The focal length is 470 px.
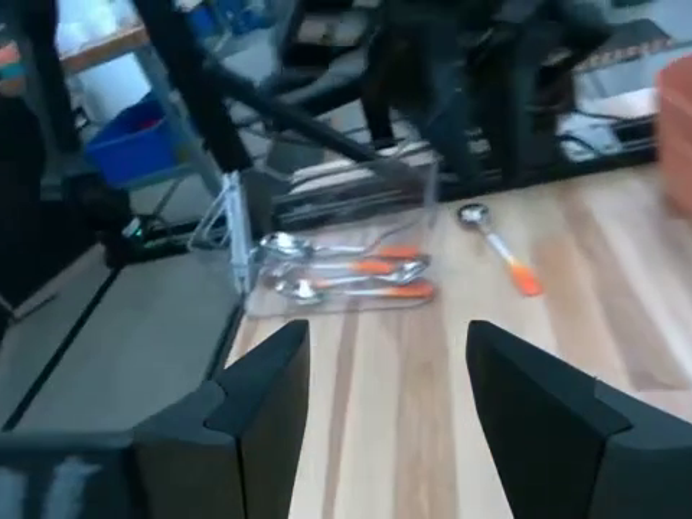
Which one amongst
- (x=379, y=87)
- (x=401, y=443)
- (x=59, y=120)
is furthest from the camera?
(x=59, y=120)

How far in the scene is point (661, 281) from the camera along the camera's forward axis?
0.40m

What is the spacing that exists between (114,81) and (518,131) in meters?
3.51

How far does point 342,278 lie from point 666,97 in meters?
0.35

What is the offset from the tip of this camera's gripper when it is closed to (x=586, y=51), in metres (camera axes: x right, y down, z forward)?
(0.124, -0.136, 0.151)

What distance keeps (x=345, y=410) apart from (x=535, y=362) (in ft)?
1.12

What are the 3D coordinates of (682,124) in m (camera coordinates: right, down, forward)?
(0.283, -0.113, 0.389)

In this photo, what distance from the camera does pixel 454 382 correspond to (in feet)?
1.28

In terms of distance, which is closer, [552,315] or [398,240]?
[552,315]

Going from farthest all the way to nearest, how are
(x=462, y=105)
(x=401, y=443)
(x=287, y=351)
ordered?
(x=401, y=443), (x=462, y=105), (x=287, y=351)

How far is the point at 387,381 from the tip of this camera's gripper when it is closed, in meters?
0.32

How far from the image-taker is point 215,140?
1.846ft

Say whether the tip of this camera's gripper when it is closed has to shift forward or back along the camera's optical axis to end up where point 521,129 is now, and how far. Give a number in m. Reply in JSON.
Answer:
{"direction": "forward", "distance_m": 0.127}

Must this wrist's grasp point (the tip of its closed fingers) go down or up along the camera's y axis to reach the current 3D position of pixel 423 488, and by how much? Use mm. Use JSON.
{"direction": "down", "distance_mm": 144}

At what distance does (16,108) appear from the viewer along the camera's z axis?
257.6 cm

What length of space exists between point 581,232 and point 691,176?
104 mm

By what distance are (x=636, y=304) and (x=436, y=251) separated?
7.93 inches

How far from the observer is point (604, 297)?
406mm

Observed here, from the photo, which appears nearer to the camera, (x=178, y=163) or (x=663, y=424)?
(x=663, y=424)

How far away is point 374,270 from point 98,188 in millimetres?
429

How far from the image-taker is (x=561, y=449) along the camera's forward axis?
6.7 cm

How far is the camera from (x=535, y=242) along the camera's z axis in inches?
19.11

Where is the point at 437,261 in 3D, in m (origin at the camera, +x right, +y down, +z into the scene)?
(0.099, 0.002, 0.510)

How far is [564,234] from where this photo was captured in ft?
1.58

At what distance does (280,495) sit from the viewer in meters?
0.08

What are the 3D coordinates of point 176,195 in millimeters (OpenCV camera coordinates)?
(-1037, -392, 2851)

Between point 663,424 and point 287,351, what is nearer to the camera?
point 663,424
